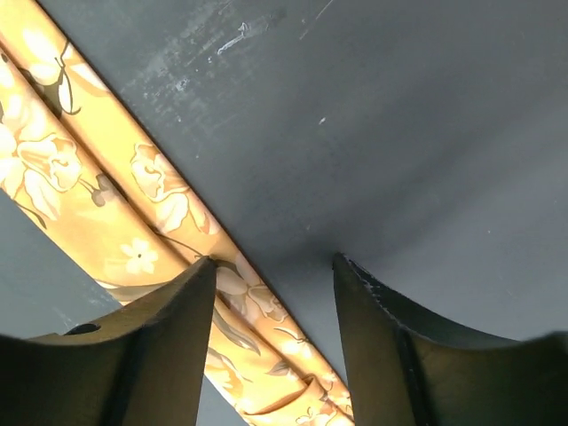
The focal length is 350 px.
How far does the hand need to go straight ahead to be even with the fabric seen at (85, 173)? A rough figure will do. Around 2 cm forward.
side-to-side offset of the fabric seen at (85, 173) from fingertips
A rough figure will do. 7 cm left, roughly.
